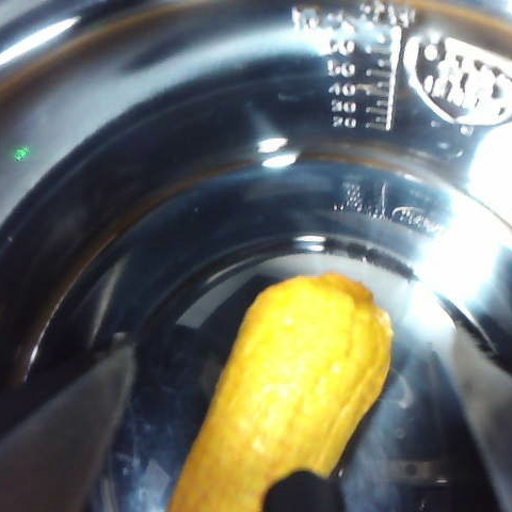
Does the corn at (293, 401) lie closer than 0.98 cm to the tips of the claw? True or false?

false

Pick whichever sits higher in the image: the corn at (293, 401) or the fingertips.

the fingertips

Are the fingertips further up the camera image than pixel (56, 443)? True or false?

true

